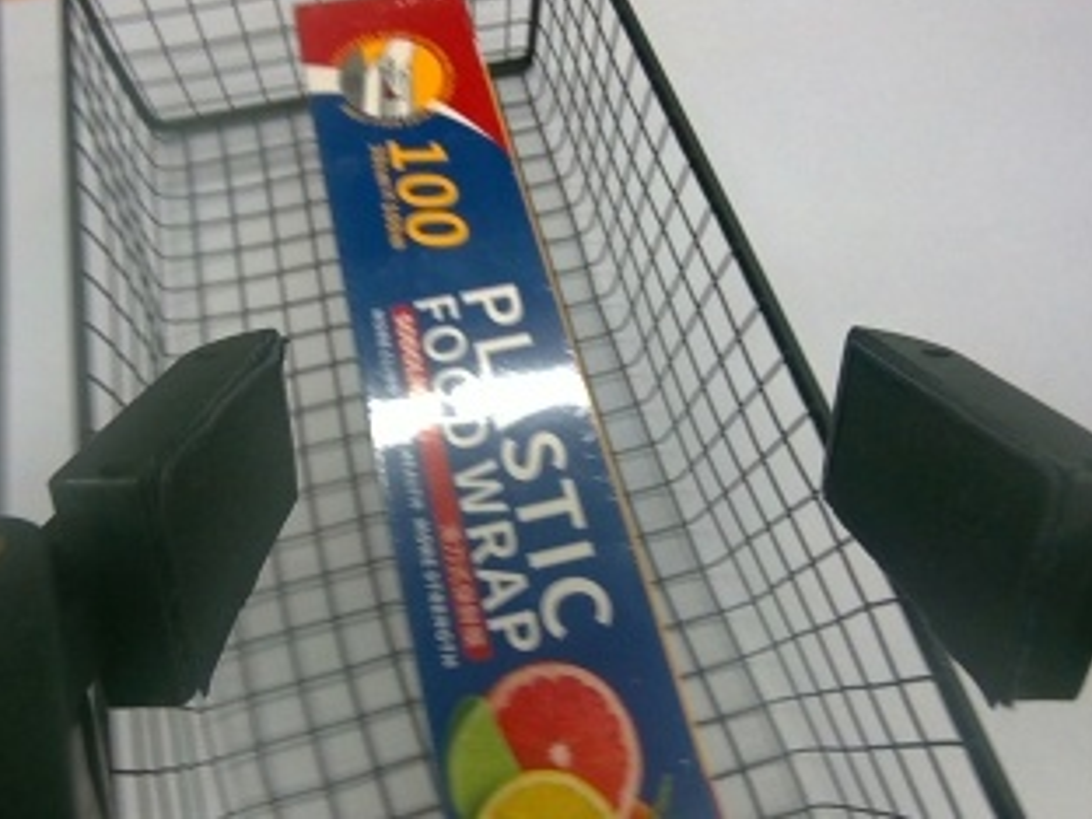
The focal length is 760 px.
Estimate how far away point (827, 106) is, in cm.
29.1
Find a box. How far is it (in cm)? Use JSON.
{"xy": [558, 729], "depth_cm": 14.6}
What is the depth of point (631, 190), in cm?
27.2
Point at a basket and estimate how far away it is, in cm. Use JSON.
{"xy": [838, 729], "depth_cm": 20.0}
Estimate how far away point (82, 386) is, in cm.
15.6
